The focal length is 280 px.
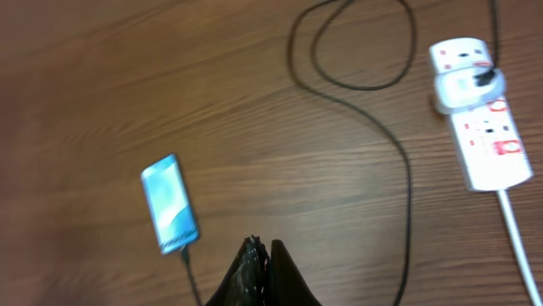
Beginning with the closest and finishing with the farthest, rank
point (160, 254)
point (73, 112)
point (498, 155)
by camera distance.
point (498, 155) → point (160, 254) → point (73, 112)

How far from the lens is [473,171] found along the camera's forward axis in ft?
1.094

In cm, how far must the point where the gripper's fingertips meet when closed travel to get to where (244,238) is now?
34.8

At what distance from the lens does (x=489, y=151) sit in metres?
0.331

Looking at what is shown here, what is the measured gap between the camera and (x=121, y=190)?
520 mm

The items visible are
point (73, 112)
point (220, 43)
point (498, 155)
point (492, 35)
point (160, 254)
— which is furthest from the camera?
point (73, 112)

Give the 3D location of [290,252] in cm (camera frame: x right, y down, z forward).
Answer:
(3.2, 14.8, 40.2)

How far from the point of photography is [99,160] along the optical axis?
55.4 cm

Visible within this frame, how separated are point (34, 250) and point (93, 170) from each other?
205mm

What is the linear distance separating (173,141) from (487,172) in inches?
18.77

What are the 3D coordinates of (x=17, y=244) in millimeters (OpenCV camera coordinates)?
(-529, 195, 574)

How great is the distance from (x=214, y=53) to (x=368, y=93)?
0.293m

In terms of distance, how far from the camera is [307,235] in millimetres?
400

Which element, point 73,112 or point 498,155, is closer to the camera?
point 498,155

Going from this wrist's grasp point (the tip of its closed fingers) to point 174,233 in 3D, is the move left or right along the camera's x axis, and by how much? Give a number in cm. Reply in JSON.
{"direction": "left", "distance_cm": 15.8}

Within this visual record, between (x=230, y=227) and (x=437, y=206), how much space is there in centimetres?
29.7

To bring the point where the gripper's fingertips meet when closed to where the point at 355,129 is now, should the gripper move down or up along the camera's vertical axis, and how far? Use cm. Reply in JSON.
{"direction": "up", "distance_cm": 6.8}

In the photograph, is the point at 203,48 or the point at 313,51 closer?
the point at 313,51

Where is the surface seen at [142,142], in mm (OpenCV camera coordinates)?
(-245, -18, 530)

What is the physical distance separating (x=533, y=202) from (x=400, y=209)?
0.147m

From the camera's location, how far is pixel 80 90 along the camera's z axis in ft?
2.019

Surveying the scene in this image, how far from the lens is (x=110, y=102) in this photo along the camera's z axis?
1.897 feet

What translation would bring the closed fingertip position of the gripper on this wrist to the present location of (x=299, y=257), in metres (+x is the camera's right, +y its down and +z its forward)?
(0.045, 0.118, 0.302)

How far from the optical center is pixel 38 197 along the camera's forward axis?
22.98 inches

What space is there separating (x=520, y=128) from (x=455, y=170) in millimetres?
94

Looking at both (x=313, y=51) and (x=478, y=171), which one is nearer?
(x=478, y=171)

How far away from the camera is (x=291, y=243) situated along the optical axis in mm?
405
